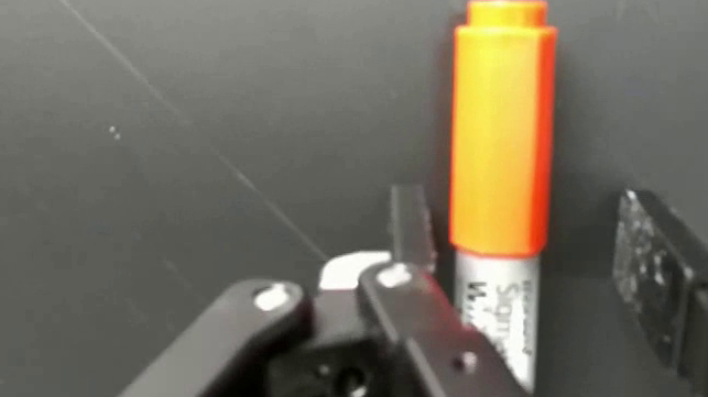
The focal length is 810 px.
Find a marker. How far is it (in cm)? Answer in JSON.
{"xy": [502, 100], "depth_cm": 15.2}
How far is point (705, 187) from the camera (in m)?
0.170
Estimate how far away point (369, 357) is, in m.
0.118
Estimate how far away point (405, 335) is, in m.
0.105
